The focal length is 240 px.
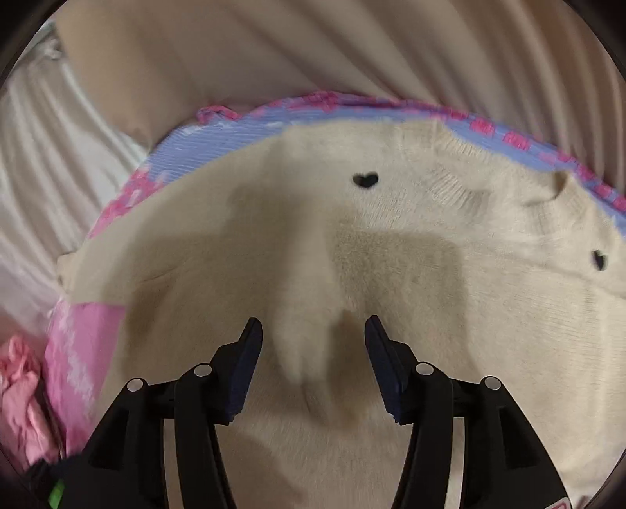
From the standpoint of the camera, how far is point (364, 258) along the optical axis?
0.533 ft

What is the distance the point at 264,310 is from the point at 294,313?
0.080 feet

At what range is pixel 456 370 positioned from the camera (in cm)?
11.3

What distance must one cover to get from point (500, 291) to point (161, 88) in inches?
21.56

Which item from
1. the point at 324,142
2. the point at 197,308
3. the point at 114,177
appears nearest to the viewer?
the point at 197,308

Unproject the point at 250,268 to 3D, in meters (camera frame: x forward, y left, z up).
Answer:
(0.193, 0.052, -0.004)

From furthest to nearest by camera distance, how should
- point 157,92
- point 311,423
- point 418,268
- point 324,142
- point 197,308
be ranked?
point 157,92 > point 324,142 > point 197,308 > point 418,268 > point 311,423

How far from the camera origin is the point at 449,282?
0.135 m

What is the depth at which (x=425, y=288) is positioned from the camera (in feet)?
0.455

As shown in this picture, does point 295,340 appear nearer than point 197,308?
Yes

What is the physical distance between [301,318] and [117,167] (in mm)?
517

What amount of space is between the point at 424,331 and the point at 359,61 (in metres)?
0.294

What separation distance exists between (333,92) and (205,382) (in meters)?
0.363

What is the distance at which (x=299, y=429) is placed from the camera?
12.1 centimetres

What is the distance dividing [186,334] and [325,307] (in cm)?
12.3

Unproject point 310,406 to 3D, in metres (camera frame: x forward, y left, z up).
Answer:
(0.128, 0.003, -0.085)

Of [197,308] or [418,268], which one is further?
[197,308]

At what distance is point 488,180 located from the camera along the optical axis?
168 millimetres

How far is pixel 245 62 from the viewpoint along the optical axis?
25.4 centimetres

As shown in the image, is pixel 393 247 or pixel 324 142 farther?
pixel 324 142

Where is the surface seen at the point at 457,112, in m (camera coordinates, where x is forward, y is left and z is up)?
(0.212, -0.172, 0.183)

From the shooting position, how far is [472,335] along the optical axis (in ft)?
0.386

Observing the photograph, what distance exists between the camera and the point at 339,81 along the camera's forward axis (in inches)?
10.23
